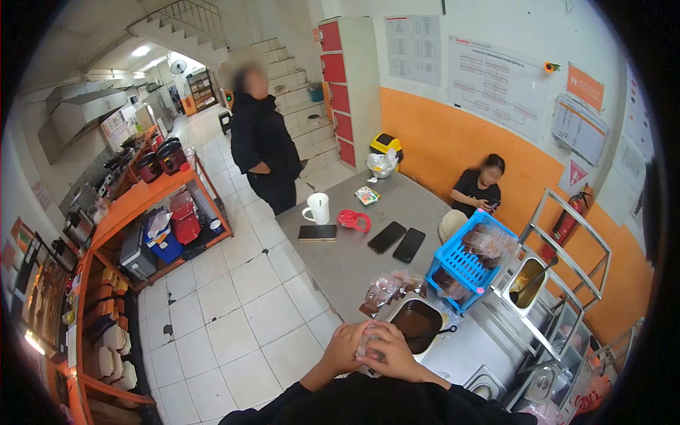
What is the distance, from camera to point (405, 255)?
801 mm

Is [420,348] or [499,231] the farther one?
[499,231]

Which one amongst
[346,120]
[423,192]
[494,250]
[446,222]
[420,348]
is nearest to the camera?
[420,348]

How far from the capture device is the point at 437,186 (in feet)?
6.354

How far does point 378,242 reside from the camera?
85.3 cm

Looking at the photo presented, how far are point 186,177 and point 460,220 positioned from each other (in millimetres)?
1895

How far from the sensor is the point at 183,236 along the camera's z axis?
1.725 metres

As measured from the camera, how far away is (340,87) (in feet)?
6.135

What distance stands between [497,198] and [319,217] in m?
1.474

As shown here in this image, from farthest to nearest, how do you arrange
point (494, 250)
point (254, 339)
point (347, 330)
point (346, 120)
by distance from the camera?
point (346, 120) > point (254, 339) > point (494, 250) > point (347, 330)

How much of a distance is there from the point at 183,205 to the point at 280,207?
1.132 meters

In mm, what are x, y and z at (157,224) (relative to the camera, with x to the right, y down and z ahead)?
(-1590, 125, 1571)

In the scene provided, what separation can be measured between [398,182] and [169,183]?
1.779 metres

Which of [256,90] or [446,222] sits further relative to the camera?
[256,90]

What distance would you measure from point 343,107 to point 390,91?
51.9 cm

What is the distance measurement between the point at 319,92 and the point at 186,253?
2.643 meters

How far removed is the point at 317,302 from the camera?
147.8 cm

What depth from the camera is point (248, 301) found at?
151.5 cm

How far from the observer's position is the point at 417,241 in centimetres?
83.7

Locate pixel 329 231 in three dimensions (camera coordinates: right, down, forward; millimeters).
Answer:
(10, 94, 1002)

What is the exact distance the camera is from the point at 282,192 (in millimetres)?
1436

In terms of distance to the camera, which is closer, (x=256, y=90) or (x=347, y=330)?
(x=347, y=330)

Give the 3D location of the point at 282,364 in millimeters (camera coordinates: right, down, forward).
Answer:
(-294, 1000, 1140)
